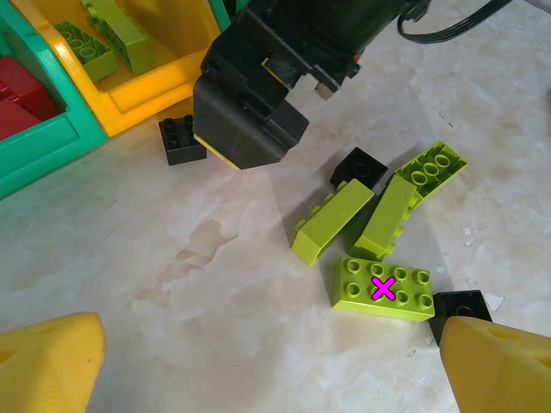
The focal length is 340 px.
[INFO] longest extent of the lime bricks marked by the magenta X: 6 cm.
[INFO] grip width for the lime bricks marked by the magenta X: 3 cm.
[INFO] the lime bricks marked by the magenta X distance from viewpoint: 22 cm.
